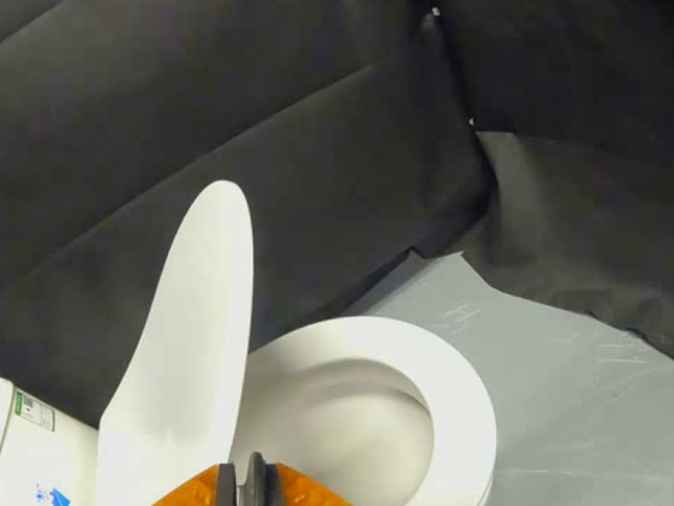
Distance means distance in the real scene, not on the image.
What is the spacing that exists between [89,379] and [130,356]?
11.9 centimetres

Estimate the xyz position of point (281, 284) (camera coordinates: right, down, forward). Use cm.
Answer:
(-10.6, 7.0, 88.9)

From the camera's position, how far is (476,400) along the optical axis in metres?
0.386

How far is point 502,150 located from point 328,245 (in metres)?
0.433

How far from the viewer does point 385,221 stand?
910mm

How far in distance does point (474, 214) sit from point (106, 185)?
0.780 metres

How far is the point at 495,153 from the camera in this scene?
927 millimetres

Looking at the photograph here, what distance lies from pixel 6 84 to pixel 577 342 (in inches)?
43.79

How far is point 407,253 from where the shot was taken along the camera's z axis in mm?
1064

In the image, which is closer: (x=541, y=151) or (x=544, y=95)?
(x=544, y=95)

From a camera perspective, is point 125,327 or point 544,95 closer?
point 544,95

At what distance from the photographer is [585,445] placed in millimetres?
639

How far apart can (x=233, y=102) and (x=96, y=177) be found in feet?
0.848

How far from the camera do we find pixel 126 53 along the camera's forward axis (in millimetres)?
582

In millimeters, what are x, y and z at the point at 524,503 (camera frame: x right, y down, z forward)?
(331, 446, 603)

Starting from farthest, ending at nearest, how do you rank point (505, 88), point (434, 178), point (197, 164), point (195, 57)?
point (434, 178) → point (505, 88) → point (197, 164) → point (195, 57)

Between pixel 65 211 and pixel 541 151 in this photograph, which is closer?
pixel 65 211

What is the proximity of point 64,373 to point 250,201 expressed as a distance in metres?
0.564

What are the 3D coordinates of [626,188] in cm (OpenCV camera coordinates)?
(52.8, -13.8, 70.7)

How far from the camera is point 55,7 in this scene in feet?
1.648

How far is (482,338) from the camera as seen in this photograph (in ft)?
2.972

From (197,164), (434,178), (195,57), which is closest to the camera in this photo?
(195,57)

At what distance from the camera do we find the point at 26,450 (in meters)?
0.390
